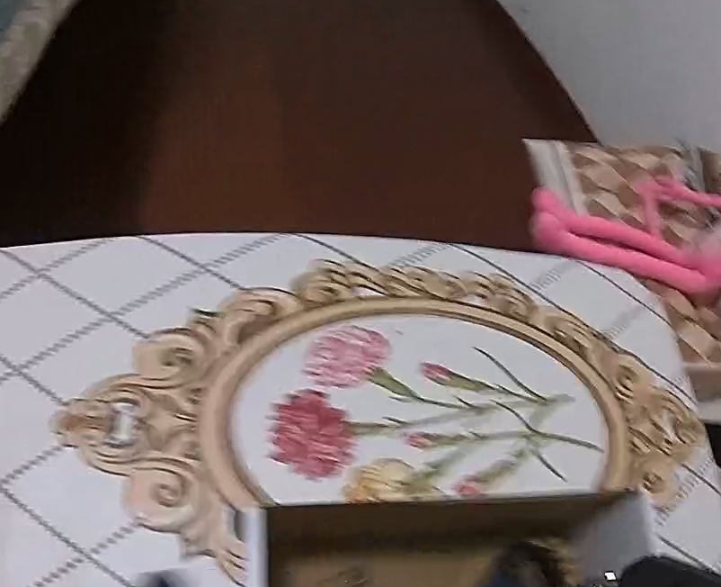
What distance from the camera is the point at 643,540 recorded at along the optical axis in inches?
8.13

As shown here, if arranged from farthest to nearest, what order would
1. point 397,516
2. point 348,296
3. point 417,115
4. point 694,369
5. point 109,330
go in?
point 417,115 → point 694,369 → point 348,296 → point 109,330 → point 397,516

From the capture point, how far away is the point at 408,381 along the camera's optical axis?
304 millimetres

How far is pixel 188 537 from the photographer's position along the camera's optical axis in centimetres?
23.1

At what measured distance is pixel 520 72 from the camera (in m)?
1.519

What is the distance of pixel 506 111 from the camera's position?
4.451 ft

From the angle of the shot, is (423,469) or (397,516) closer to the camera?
(397,516)

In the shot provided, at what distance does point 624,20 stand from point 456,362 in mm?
1160

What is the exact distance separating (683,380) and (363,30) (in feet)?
4.624

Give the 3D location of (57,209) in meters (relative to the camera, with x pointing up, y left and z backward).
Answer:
(0.183, 0.544, -0.905)

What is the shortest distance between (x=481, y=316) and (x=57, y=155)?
0.988 meters

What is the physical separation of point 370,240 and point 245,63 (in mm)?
1094

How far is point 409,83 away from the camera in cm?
133.3

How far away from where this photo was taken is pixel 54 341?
0.908 feet

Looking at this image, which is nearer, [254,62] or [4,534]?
[4,534]

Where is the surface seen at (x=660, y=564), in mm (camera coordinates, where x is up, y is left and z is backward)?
(-66, -81, -117)

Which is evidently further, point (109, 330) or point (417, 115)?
point (417, 115)

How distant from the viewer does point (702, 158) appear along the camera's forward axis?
0.837 metres

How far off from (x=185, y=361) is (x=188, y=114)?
969 mm

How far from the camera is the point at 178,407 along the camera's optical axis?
0.269 metres

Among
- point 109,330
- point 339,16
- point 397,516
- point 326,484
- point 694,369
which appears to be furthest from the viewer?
point 339,16

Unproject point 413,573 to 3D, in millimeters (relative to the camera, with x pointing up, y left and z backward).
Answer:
(-132, -27, -238)

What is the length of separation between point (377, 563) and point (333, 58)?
133.0 centimetres
